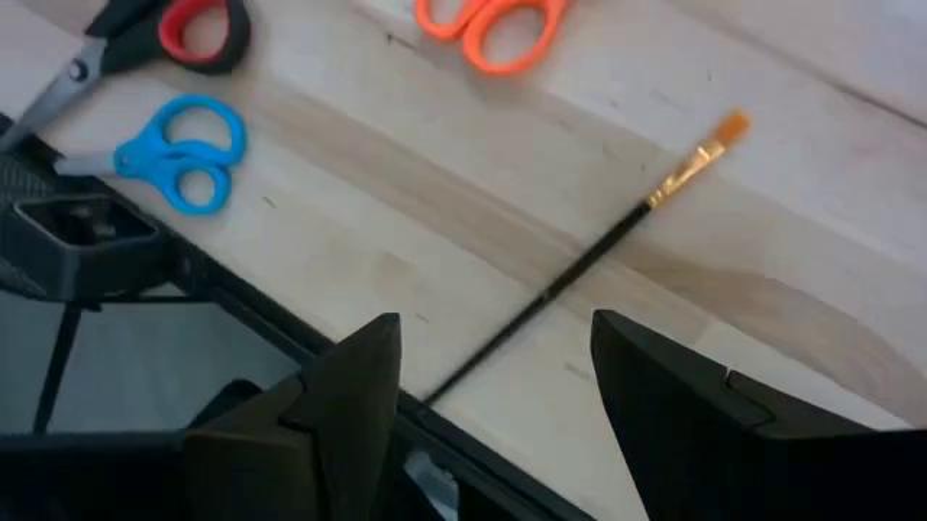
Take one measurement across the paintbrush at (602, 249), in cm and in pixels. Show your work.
Physical span ≈ 13.8 cm
Edge pixels: (484, 359), (745, 117)
Apparent span = √((745 - 484)² + (359 - 117)²) = 356 px
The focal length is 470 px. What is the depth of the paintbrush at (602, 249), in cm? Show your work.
Depth = focal length × physical span / apparent span = 470 × 13.8 / 356 = 18.2 cm
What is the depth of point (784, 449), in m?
0.054
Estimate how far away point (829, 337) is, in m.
0.167
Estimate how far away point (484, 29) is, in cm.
18.1
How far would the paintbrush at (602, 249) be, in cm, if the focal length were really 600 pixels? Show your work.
Depth = focal length × physical span / apparent span = 600 × 13.8 / 356 = 23.3 cm
